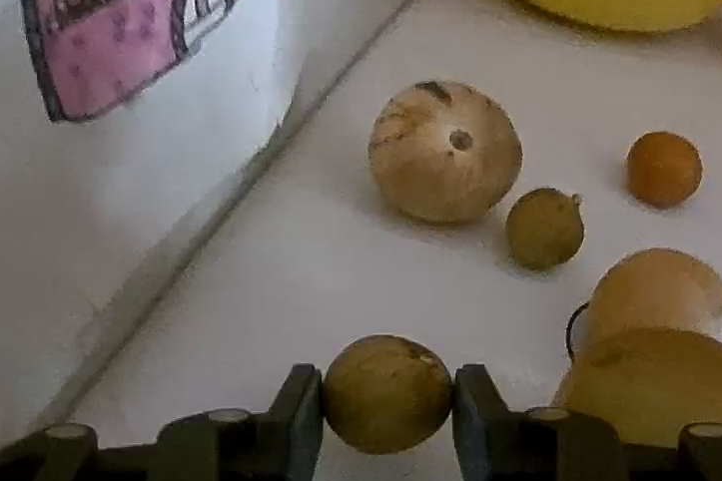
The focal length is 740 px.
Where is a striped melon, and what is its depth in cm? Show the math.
Pixel: (446, 150)
Opposite edges: (366, 154), (522, 154)
Size in pixels = 522 - 366 = 156 px
Physical size ≈ 5.3 cm
Depth = focal length · physical size / size in pixels = 740 · 5.3 / 156 = 25.1 cm
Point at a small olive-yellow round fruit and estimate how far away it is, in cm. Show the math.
Pixel: (384, 381)
Opposite edges: (388, 334), (388, 454)
Size in pixels = 454 - 334 = 120 px
Physical size ≈ 2.4 cm
Depth = focal length · physical size / size in pixels = 740 · 2.4 / 120 = 14.8 cm
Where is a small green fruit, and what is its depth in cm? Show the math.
Pixel: (541, 230)
Opposite edges: (539, 187), (549, 270)
Size in pixels = √((549 - 539)² + (270 - 187)²) = 84 px
Physical size ≈ 2.8 cm
Depth = focal length · physical size / size in pixels = 740 · 2.8 / 84 = 24.7 cm
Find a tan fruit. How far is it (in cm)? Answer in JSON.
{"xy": [664, 291], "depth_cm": 19.5}
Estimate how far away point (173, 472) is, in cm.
8.6
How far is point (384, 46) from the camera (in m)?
0.37
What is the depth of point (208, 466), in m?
0.09
